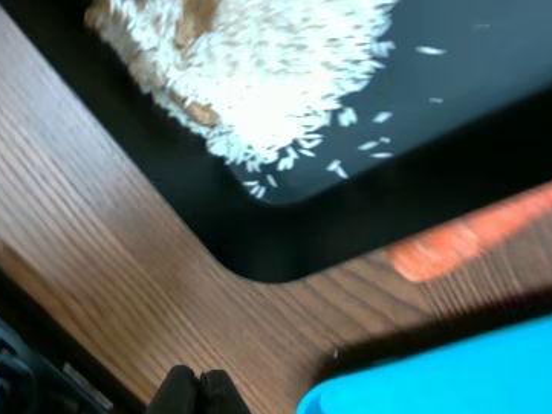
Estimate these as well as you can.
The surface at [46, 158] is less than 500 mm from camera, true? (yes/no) Yes.
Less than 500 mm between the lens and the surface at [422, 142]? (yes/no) Yes.
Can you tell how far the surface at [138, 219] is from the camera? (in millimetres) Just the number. 244
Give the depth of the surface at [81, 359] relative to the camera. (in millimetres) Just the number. 317
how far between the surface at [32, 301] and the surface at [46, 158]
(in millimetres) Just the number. 110
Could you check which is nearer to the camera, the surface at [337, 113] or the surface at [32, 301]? surface at [337, 113]
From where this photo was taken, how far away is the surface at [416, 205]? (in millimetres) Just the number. 191
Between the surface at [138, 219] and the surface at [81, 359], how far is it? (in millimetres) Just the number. 135
